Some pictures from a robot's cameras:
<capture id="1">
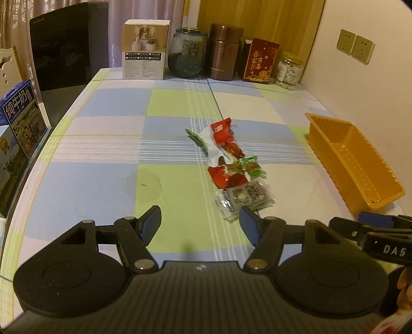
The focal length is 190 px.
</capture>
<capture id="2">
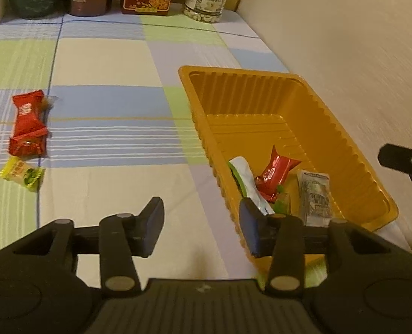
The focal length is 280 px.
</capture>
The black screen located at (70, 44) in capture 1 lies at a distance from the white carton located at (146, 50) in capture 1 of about 40.3 centimeters.
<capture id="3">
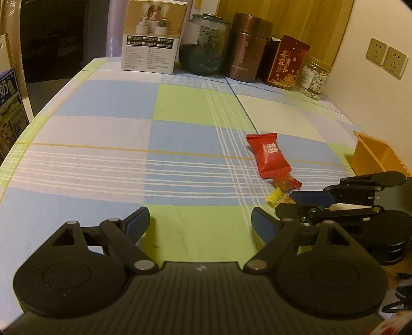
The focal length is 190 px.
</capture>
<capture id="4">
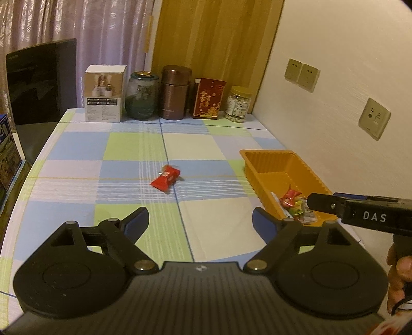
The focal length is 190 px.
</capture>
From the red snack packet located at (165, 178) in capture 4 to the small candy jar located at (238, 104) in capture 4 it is 49.2 centimeters.
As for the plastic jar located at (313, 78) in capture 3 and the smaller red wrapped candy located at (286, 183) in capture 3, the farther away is the plastic jar.
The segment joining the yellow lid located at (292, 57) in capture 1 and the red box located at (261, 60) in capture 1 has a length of 14.1 centimeters.
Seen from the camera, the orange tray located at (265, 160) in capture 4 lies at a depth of 53.3 centimeters.
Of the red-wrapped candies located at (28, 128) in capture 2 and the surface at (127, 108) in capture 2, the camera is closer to the red-wrapped candies located at (28, 128) in capture 2.
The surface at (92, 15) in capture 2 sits 49.8 centimeters from the camera.
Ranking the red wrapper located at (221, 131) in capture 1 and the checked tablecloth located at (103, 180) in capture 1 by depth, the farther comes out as the red wrapper.
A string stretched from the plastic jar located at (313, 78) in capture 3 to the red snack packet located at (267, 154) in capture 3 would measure 48.1 centimeters.
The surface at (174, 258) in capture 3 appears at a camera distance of 14.4 centimeters.
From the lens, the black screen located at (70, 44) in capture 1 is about 53.0 centimeters away.
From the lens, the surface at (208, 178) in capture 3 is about 21.8 centimeters away.
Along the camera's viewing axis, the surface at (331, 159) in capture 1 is 32.6 centimeters out.
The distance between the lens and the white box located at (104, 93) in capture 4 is 54.7 centimeters.
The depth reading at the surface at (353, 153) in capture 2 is 33.9 centimeters.
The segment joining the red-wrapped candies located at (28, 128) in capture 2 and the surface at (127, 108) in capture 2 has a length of 13.7 centimeters.
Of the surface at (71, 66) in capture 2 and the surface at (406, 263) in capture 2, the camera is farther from the surface at (71, 66) in capture 2.
